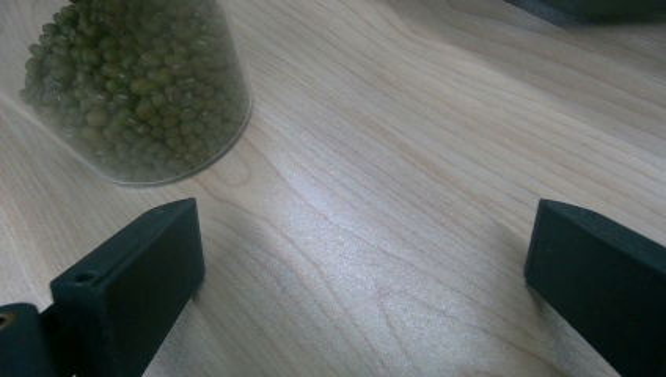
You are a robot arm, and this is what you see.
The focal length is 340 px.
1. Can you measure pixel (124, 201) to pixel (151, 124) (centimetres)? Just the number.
4.4
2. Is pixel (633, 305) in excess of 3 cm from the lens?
yes
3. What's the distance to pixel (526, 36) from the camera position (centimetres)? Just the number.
17.9
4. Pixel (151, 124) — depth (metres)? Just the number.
0.127
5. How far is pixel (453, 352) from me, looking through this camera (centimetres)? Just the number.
11.1
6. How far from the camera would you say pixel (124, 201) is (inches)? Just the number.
5.9
